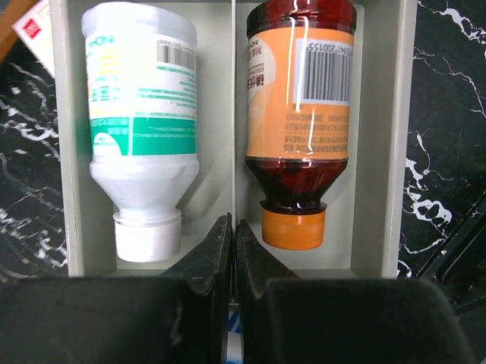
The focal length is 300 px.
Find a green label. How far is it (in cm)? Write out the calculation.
Position in the image: (115, 136)
Opposite edges: (91, 136), (196, 136)
Size in the image = 196 − 91 = 105 px
True size ≈ 4.0 cm
Depth = focal length × true size / size in the image = 300 × 4.0 / 105 = 11.4 cm
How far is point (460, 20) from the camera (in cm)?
27.4
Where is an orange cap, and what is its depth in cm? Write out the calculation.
Position in the image: (284, 231)
Opposite edges: (262, 228), (324, 231)
Size in the image = √((324 − 262)² + (231 − 228)²) = 62 px
True size ≈ 2.7 cm
Depth = focal length × true size / size in the image = 300 × 2.7 / 62 = 13.1 cm
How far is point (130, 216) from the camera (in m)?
0.12
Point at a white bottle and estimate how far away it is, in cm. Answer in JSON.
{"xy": [140, 45], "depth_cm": 10.3}
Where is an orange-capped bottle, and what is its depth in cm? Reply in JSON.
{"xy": [301, 39], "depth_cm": 10.5}
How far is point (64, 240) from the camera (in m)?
0.31
